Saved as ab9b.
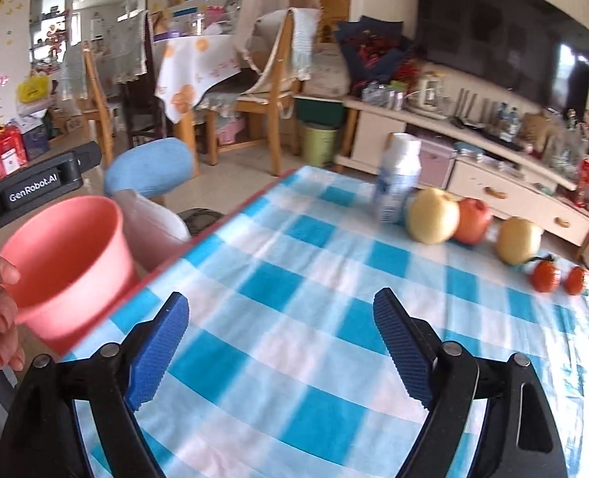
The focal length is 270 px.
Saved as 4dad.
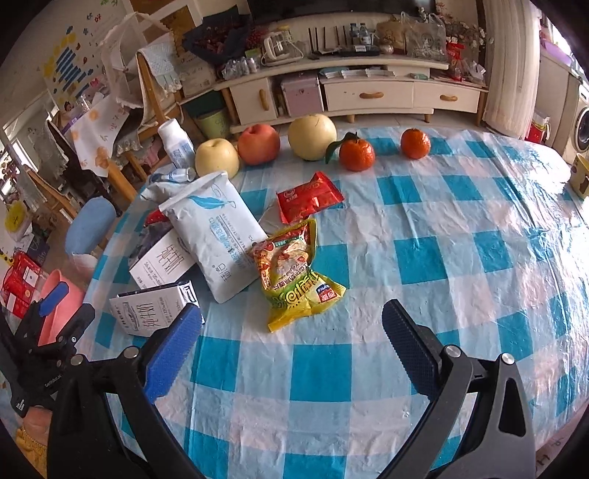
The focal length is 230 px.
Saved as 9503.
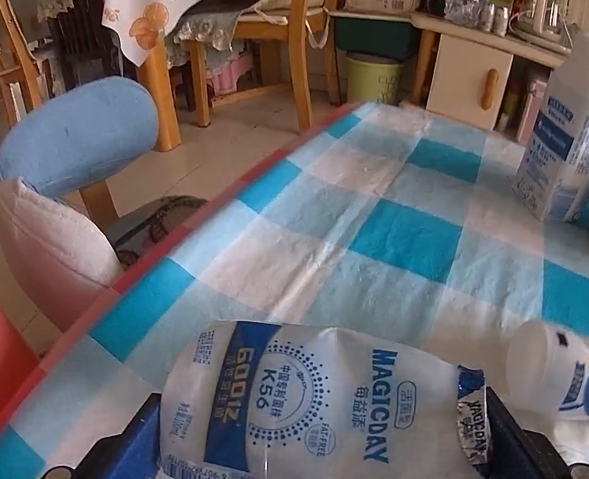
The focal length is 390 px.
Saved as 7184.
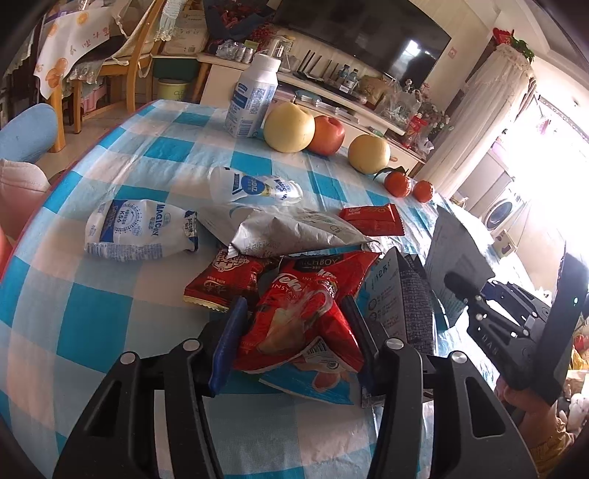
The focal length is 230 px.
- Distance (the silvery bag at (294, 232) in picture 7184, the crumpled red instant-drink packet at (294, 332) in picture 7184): 0.075 metres
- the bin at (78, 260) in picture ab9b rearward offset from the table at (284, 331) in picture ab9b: 0.075 metres
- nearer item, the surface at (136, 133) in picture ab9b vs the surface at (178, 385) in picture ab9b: the surface at (178, 385) in picture ab9b
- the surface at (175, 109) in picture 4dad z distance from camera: 1.196 metres
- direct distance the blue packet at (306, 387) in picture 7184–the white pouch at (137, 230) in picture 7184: 0.155 metres
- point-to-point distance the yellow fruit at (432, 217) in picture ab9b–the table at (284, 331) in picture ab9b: 0.247 metres
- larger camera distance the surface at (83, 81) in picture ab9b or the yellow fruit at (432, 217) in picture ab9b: the surface at (83, 81) in picture ab9b
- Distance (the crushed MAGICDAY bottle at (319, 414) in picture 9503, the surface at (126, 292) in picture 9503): 0.125 metres
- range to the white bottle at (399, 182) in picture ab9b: 0.354 metres
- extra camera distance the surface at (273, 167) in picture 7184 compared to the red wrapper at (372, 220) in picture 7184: 0.045 metres
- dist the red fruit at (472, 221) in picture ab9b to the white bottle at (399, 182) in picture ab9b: 0.134 metres
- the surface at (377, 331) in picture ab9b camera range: 0.255 metres
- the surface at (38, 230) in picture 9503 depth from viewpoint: 0.216 metres
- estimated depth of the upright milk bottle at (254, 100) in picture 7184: 0.271 metres
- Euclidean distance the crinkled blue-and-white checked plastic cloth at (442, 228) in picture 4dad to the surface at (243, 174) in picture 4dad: 0.331 metres
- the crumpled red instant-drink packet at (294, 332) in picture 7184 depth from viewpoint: 0.099 metres
